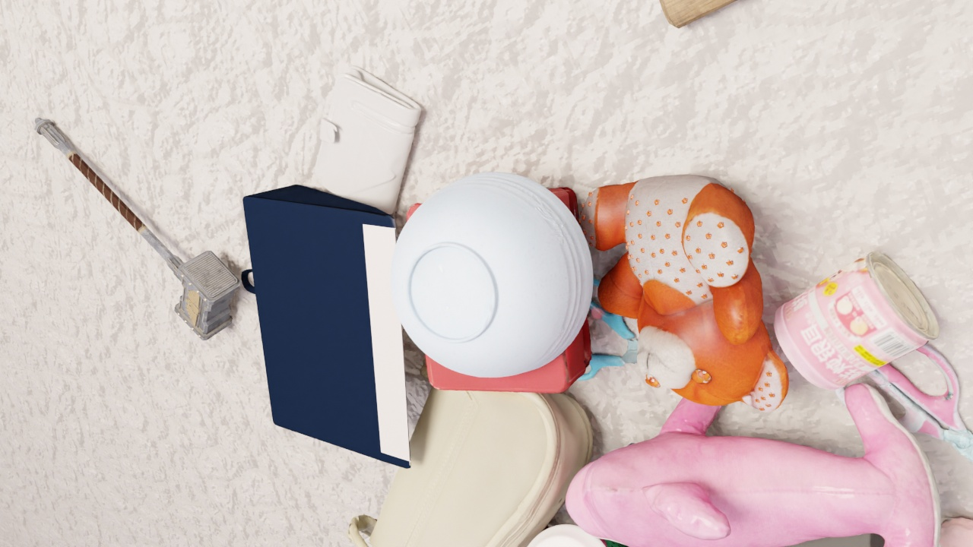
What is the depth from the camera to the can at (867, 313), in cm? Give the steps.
Edge pixels: (788, 360), (918, 287)
Real span across the view ≈ 9.9 cm
Span in the image = √((918 - 788)² + (360 - 287)²) = 149 px
Focal length ≈ 700 px
Distance = focal length × real span / span in the image = 700 × 9.9 / 149 = 46.5 cm
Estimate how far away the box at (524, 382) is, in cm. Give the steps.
Edge pixels: (576, 195), (433, 387)
Real span across the view ≈ 19.3 cm
Span in the image = √((576 - 433)² + (387 - 195)²) = 239 px
Distance = focal length × real span / span in the image = 700 × 19.3 / 239 = 56.5 cm
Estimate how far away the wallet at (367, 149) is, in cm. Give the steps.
Edge pixels: (380, 79), (348, 199)
Real span across the view ≈ 10.8 cm
Span in the image = √((380 - 348)² + (199 - 79)²) = 124 px
Distance = focal length × real span / span in the image = 700 × 10.8 / 124 = 61.0 cm
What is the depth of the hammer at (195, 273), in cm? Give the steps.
Edge pixels: (36, 123), (231, 320)
Real span across the view ≈ 31.5 cm
Span in the image = √((231 - 36)² + (320 - 123)²) = 277 px
Distance = focal length × real span / span in the image = 700 × 31.5 / 277 = 79.6 cm
